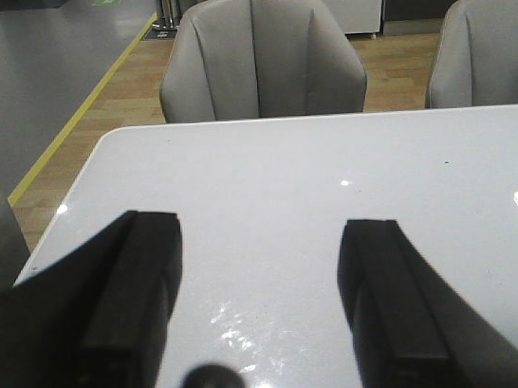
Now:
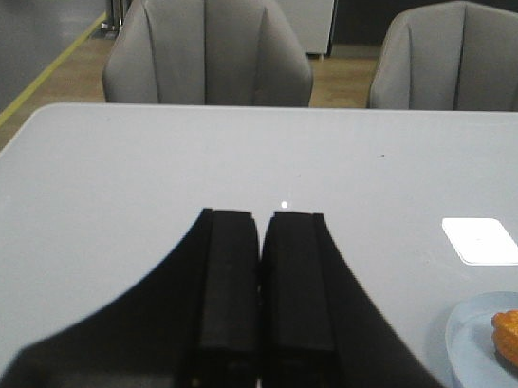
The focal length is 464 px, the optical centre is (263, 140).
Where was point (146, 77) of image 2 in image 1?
[200, 90]
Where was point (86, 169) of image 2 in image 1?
[153, 195]
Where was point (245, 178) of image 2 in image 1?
[304, 196]
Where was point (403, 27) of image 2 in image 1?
[460, 16]
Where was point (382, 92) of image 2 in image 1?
[442, 87]
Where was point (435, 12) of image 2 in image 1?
out of view
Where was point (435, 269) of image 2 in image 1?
[509, 290]
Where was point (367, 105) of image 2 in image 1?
[426, 102]
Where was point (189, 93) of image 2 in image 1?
[242, 100]
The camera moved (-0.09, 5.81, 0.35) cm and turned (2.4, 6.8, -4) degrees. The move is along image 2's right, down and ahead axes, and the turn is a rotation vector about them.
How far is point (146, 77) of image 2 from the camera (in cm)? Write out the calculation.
In image 1: (200, 90)
Lens distortion: small
Corrected for the turn = (200, 90) rotated by (-2.4, -6.8, 4) degrees = (146, 102)
Disparity in y = 102 − 77 = 25 px
Pixels from centre = 102 − 140 = -38 px
Depth = (focal length × move down − pixels from centre × move ahead) / disparity = (464 × 5.81 − (-38) × 0.35) / 25 = (2695.84 − (-13.3)) / 25 = 2709.14 / 25 = 108.4 cm
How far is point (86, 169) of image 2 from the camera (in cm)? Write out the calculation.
In image 1: (153, 195)
Lens distortion: small
Corrected for the turn = (153, 195) rotated by (-2.4, -6.8, 4) degrees = (88, 207)
Disparity in y = 207 − 169 = 38 px
Pixels from centre = 207 − 140 = 67 px
Depth = (focal length × move down − pixels from centre × move ahead) / disparity = (464 × 5.81 − 67 × 0.35) / 38 = (2695.84 − 23.45) / 38 = 2672.39 / 38 = 70.3 cm
